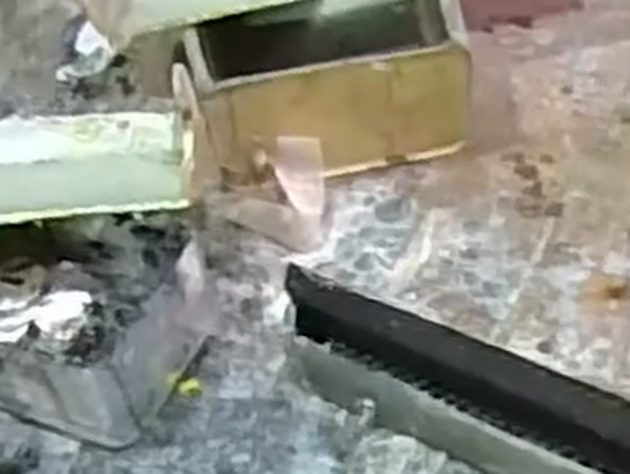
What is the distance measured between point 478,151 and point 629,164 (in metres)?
0.100

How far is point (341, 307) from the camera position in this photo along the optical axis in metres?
0.593

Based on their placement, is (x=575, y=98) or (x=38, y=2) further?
(x=38, y=2)

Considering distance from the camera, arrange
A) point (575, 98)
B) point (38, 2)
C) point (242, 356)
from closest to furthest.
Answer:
point (242, 356), point (575, 98), point (38, 2)

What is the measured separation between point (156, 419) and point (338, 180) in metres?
0.190

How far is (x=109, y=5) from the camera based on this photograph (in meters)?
0.727

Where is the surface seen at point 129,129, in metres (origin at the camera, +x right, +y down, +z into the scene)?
(-0.107, -0.063, 0.715)

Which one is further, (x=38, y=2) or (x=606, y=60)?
(x=38, y=2)

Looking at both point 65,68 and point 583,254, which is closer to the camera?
point 583,254

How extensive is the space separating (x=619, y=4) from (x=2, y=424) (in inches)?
19.25

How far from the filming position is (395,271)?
2.401ft

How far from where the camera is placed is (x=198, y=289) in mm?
710

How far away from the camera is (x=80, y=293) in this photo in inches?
28.62

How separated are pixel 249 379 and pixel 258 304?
50 millimetres

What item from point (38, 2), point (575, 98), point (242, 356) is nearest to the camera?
point (242, 356)

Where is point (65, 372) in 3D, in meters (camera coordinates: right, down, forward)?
(-0.127, 0.070, 0.642)

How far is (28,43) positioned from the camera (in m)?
0.874

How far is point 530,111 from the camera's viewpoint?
783 millimetres

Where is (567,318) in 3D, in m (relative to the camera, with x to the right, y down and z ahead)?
(0.148, 0.049, 0.690)

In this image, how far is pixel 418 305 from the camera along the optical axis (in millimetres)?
714

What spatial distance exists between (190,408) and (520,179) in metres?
0.250

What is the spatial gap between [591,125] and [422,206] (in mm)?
126

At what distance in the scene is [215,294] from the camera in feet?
2.377
